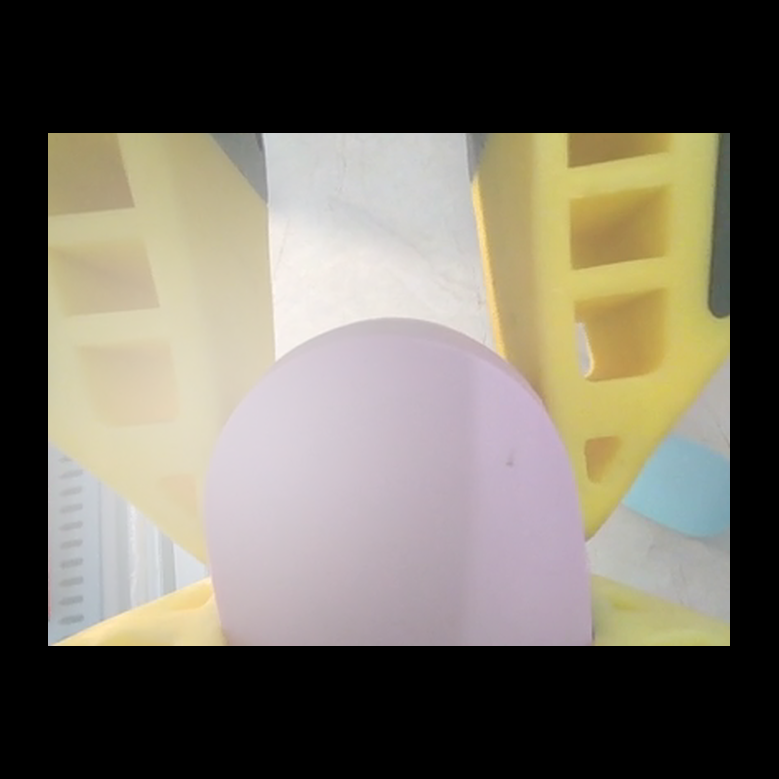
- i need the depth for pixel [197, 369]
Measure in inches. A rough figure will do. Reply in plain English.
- Pixel [197, 369] sits 3 inches from the camera.
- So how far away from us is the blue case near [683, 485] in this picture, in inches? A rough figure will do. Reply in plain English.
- In camera coordinates, the blue case near [683, 485] has a depth of 11 inches.
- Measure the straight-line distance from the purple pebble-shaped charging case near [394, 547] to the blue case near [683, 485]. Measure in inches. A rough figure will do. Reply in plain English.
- The blue case near [683, 485] lies at a distance from the purple pebble-shaped charging case near [394, 547] of about 10 inches.
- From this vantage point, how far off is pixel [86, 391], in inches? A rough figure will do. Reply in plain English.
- From where the picture was taken, pixel [86, 391] is about 3 inches away.
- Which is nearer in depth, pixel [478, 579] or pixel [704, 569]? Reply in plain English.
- Weighing pixel [478, 579] against pixel [704, 569] for camera distance, the nearer is pixel [478, 579].
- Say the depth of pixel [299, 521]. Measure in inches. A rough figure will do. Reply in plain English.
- Pixel [299, 521] lies at roughly 3 inches from the camera.
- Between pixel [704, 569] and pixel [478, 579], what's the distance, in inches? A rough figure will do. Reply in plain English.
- From pixel [704, 569] to pixel [478, 579] it is 11 inches.
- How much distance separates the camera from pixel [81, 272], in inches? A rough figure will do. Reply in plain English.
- Pixel [81, 272] has a depth from the camera of 3 inches.
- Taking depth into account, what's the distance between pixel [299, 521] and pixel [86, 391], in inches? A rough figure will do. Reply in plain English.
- The distance of pixel [299, 521] from pixel [86, 391] is about 1 inch.
